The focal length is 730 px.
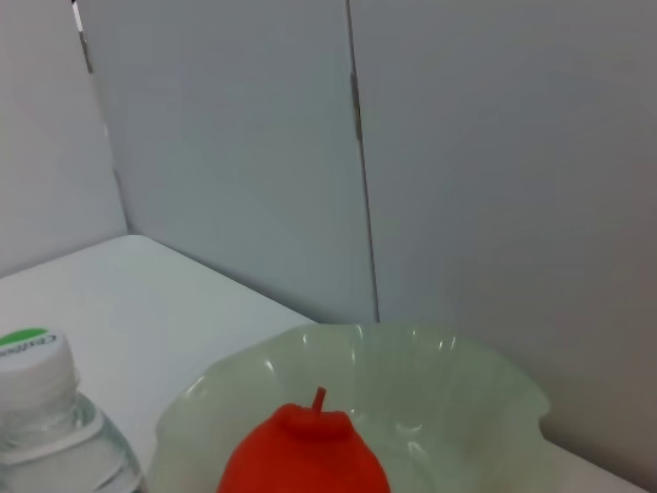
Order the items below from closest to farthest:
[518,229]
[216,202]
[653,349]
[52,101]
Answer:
[653,349] → [518,229] → [216,202] → [52,101]

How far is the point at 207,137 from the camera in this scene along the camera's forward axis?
65.7 centimetres

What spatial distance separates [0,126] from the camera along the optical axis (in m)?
0.74

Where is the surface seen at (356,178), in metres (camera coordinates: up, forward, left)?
(0.048, 0.520, -0.020)

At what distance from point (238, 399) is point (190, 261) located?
1.071ft

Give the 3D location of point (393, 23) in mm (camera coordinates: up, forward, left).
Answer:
(135, 443, -39)

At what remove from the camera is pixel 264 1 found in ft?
1.73

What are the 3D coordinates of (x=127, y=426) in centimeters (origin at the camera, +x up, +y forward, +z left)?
(-12.5, 51.1, 13.8)

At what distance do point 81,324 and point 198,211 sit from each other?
152 millimetres

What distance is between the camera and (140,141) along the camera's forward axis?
2.501 ft

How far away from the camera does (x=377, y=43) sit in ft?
1.50

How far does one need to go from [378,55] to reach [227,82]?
0.18 metres

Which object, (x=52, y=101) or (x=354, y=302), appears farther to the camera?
(x=52, y=101)

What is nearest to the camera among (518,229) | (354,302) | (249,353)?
(518,229)

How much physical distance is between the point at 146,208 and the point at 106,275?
3.89 inches

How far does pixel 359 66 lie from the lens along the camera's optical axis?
0.48 metres

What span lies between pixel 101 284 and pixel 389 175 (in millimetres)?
366

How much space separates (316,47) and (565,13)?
0.630ft

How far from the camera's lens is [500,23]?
15.20 inches

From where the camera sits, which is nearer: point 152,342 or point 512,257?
point 512,257

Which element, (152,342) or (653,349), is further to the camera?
(152,342)

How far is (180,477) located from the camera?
39.3 centimetres

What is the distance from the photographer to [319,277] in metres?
0.60
